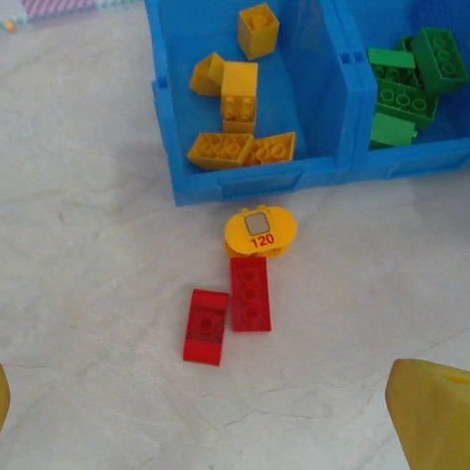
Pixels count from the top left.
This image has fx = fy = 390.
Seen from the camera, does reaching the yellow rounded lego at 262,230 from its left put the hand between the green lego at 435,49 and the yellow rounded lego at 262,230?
no
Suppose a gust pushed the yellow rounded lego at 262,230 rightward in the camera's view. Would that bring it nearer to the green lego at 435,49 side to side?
yes
